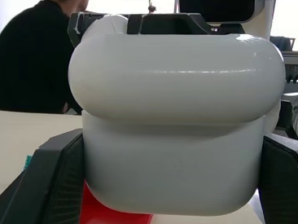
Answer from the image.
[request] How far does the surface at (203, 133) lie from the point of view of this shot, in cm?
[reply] approximately 8.2 cm
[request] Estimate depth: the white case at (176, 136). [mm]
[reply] approximately 83 mm
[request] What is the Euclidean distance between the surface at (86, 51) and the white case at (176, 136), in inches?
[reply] approximately 1.2 in
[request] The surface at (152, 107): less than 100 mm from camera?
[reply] yep
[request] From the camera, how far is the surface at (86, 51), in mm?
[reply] approximately 80 mm
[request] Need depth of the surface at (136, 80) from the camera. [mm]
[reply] approximately 75 mm
